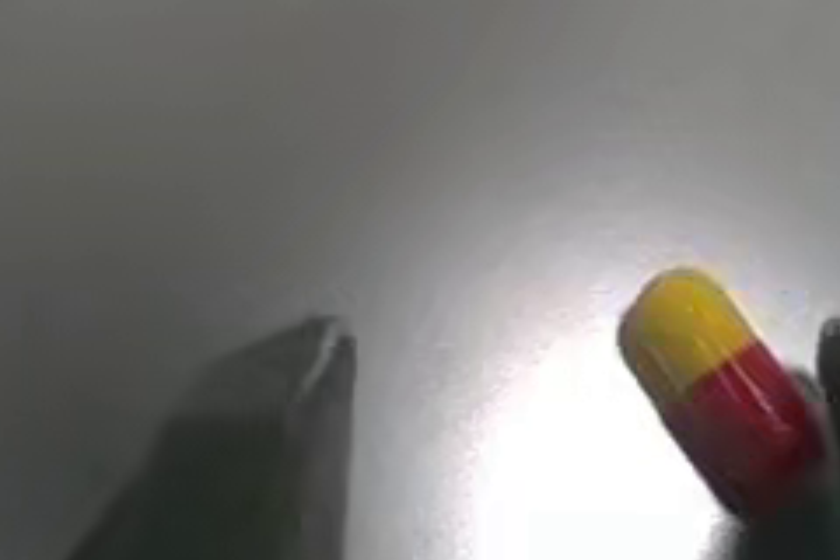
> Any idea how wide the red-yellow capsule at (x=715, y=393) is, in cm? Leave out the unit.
1.0
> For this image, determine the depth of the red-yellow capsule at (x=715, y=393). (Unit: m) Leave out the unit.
0.103
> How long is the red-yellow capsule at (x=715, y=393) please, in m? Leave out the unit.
0.019
